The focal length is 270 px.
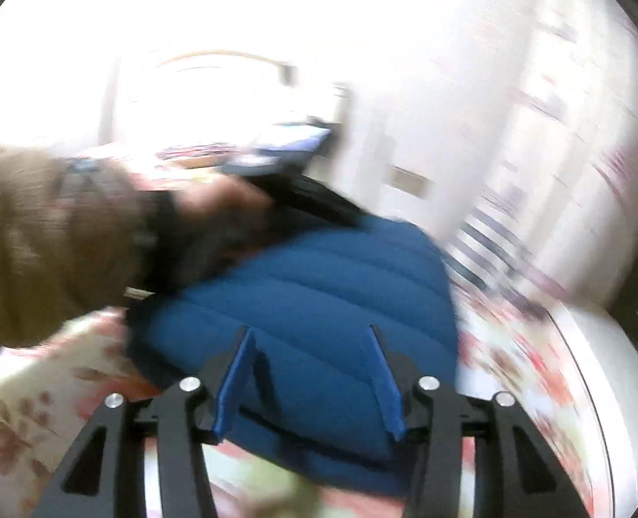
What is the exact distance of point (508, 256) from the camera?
0.658 m

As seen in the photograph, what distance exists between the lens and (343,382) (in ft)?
0.425

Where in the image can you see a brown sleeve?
(26, 240)

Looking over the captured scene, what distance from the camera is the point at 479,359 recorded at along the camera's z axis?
0.296m

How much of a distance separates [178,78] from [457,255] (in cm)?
166.2

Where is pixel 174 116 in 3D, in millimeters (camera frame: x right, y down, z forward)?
(-836, -839, 1260)

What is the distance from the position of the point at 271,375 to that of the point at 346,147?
44.18 inches

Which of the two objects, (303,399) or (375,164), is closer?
(303,399)

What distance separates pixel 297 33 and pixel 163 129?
3.162 ft

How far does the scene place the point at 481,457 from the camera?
49mm

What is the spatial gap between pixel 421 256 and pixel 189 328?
20.9 centimetres

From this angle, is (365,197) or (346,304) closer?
(346,304)

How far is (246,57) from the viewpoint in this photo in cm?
100.1

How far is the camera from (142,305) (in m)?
0.151

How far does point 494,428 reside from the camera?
0.161ft

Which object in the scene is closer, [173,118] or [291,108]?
[291,108]

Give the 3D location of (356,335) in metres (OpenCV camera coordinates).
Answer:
(0.021, 0.042, 0.144)

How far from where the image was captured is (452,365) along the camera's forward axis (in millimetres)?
157
